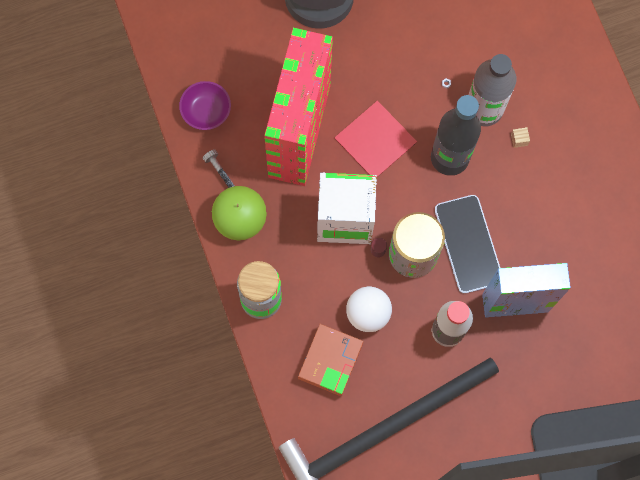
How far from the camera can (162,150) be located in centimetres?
269.8

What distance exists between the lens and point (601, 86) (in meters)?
2.097

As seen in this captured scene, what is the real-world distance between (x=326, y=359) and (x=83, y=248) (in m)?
0.849

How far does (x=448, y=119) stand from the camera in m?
1.905

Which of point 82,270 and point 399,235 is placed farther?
point 82,270

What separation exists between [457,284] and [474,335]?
8.0 centimetres

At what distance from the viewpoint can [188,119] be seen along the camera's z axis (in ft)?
6.758

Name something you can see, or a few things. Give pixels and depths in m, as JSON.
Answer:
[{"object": "bowl", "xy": [205, 105], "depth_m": 2.078}, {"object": "can", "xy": [416, 244], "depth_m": 1.918}]

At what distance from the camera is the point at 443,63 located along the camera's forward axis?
2103mm

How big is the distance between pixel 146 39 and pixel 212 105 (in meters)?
0.153

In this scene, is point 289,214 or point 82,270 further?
point 82,270

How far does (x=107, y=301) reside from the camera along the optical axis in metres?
2.622

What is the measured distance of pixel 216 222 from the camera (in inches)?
78.02

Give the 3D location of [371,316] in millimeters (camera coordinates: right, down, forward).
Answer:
(74, 110, 1940)

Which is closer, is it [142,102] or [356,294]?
[356,294]

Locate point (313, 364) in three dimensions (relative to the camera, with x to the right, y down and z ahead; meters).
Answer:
(-0.009, 0.181, 1.958)

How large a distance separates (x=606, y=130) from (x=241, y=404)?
0.911m

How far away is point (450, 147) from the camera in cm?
193.5
